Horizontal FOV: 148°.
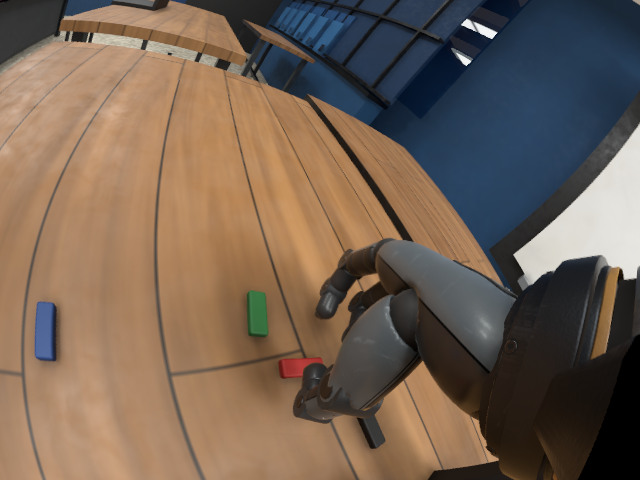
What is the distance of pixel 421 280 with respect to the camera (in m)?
0.082

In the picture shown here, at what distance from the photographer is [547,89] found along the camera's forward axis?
3.318 feet

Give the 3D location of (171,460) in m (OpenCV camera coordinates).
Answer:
(-0.081, 0.121, 0.079)

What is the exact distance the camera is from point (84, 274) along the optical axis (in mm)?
109

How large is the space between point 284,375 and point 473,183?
1.900 m

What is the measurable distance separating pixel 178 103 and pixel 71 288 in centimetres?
29.9

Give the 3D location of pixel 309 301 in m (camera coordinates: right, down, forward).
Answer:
(-0.009, 0.054, 0.213)

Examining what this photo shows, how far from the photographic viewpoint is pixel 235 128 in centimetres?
32.4

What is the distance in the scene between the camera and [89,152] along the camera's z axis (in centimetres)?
15.4

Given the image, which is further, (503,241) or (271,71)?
(271,71)

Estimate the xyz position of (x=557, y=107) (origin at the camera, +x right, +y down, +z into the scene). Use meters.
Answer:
(1.672, -0.933, 0.982)

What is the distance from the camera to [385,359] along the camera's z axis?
0.077 m

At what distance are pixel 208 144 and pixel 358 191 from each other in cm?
25.7

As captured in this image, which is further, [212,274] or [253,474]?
[212,274]

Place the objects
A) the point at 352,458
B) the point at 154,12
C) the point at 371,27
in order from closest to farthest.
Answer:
the point at 352,458 < the point at 154,12 < the point at 371,27

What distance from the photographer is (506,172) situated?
136.0cm

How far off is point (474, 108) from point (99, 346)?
7.378ft

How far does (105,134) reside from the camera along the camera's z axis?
176 mm

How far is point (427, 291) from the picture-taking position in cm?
7.5

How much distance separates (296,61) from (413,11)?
1.657 meters

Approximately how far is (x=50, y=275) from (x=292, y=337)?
0.185 meters

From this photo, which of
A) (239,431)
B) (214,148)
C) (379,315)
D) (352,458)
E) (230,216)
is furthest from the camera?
(214,148)

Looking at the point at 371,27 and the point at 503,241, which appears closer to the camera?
the point at 503,241
